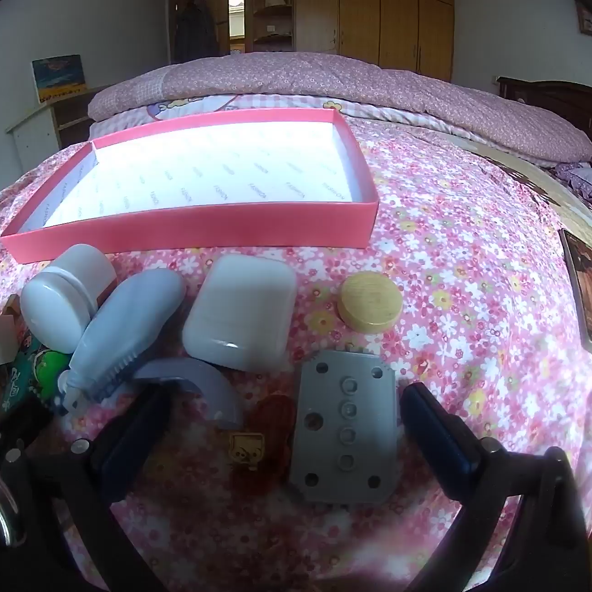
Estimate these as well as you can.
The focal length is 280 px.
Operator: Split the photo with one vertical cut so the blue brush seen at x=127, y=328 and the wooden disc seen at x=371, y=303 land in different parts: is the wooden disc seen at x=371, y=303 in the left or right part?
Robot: Right.
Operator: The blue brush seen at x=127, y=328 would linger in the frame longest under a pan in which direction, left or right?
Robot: Left.
